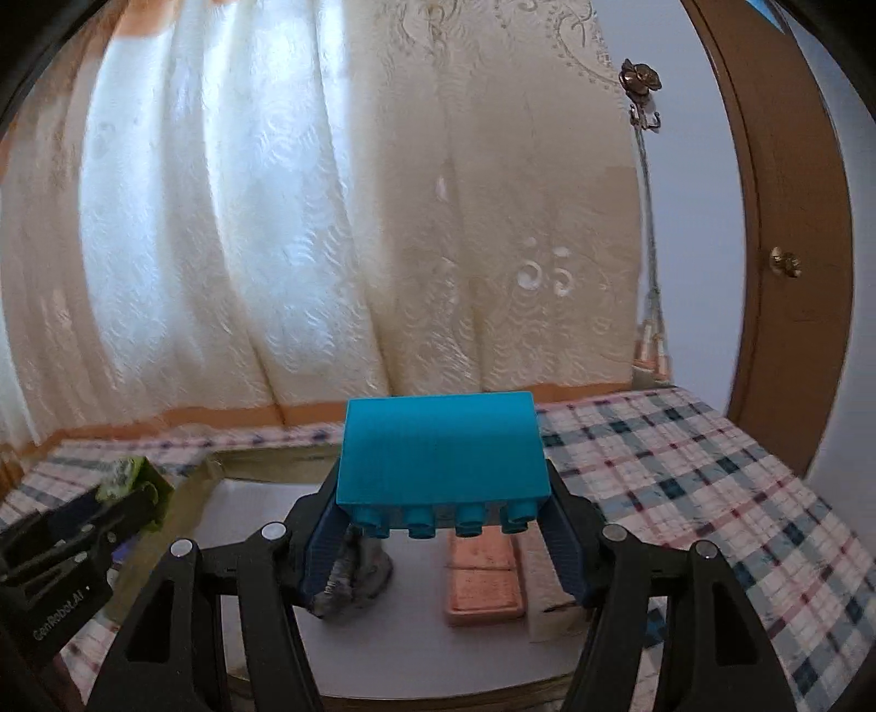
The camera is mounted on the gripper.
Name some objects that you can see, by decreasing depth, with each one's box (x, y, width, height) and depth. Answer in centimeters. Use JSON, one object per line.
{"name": "pink rectangular block", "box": [446, 527, 80, 98], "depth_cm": 15.9}
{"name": "gray crumpled object", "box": [309, 526, 84, 93], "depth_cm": 15.9}
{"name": "shallow white tray", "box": [195, 480, 388, 219], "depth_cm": 14.1}

